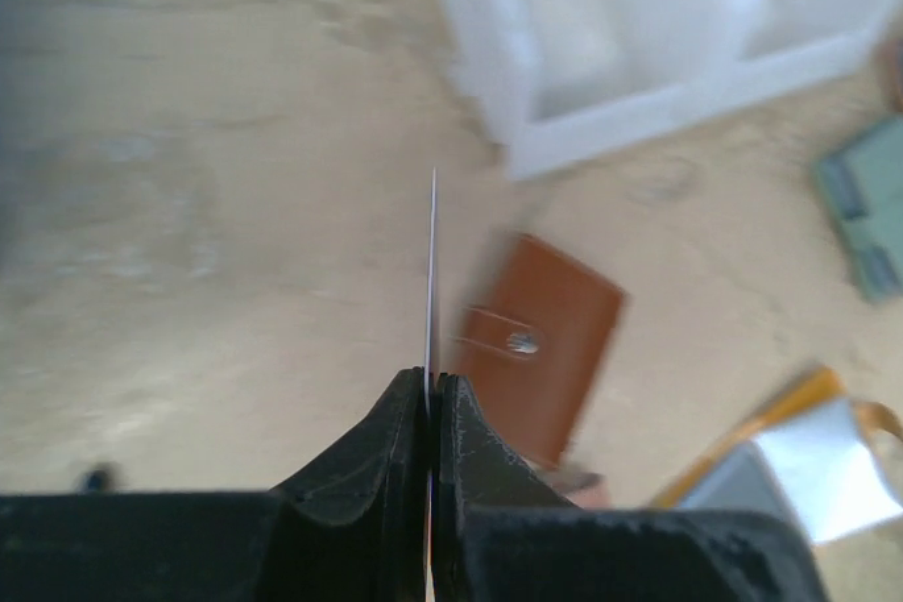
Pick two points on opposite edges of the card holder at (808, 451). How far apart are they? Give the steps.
Actual size ≈ 9.9 cm
Opposite edges: (742, 423), (837, 539)
Size in pixels = √((837 - 742)² + (539 - 423)²) = 150 px
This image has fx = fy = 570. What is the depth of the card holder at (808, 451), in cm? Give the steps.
Depth = focal length × actual size / size in pixels = 570 × 9.9 / 150 = 37.6 cm
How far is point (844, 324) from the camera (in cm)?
37.7
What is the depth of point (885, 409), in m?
0.36
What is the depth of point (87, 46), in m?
0.25
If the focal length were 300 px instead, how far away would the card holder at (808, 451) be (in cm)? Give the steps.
Depth = focal length × actual size / size in pixels = 300 × 9.9 / 150 = 19.8 cm
